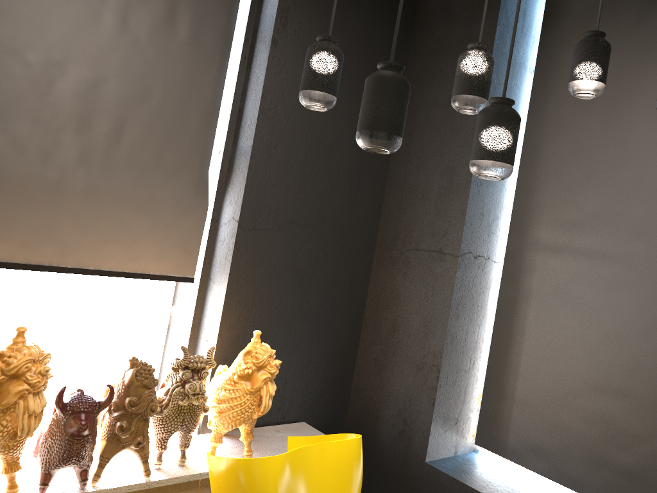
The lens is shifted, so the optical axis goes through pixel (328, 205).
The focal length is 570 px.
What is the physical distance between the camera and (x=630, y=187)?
10.2ft

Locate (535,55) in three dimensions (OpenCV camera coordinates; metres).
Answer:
(1.35, -0.98, 3.70)

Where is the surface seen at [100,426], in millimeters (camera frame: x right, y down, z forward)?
(-1046, 1014, 2602)

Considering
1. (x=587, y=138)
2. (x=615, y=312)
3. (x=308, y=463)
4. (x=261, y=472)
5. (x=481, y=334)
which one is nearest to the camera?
(x=261, y=472)

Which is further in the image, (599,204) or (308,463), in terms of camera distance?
(599,204)

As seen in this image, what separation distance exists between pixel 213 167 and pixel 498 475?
8.00 ft

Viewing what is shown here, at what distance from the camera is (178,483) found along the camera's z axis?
2.54 meters

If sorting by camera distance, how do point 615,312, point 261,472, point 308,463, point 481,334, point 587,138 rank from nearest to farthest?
point 261,472 < point 308,463 < point 615,312 < point 587,138 < point 481,334

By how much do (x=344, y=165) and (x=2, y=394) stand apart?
2.23 metres

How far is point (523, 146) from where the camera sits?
11.9ft

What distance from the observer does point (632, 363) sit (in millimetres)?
2952

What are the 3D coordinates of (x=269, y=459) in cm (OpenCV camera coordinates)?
(-21, 91, 204)

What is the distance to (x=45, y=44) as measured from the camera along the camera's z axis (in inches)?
104

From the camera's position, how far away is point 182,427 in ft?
8.50

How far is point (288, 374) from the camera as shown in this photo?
11.3ft

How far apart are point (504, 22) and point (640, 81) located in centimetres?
84

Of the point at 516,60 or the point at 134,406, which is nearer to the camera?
the point at 134,406

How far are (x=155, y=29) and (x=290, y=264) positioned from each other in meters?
1.51

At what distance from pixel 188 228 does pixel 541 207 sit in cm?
211

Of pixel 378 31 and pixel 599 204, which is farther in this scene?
pixel 378 31

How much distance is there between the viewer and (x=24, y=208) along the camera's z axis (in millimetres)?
2626

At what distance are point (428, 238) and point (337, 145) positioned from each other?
2.67 ft

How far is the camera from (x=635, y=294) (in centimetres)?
300
